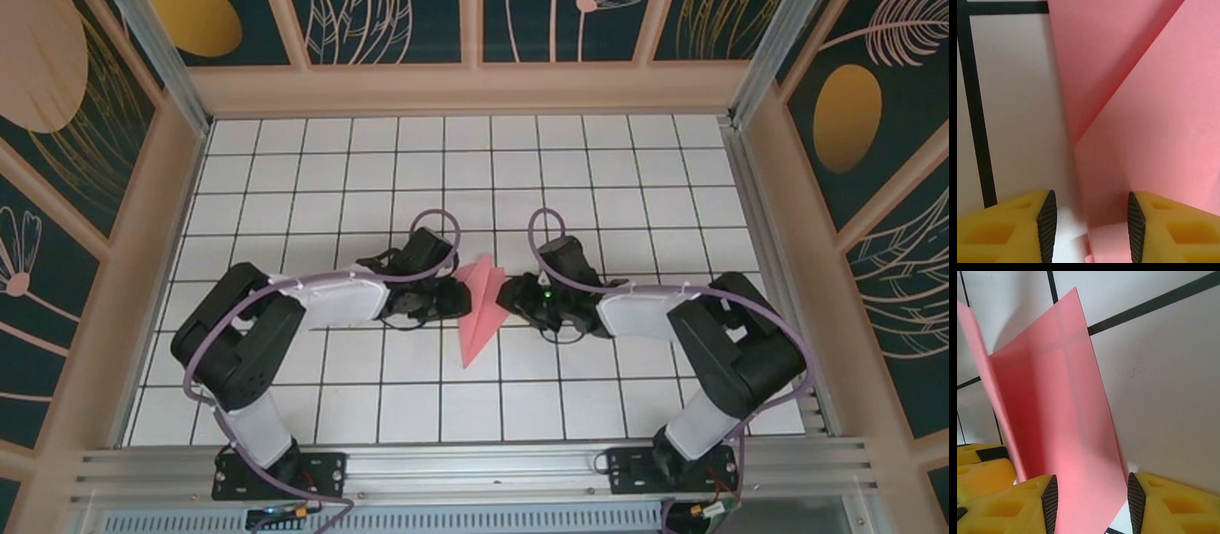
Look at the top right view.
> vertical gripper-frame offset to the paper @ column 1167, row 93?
Up: 30 millimetres.
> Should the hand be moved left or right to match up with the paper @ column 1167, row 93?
Right.
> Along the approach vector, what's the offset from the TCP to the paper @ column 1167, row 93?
Approx. 23 millimetres.
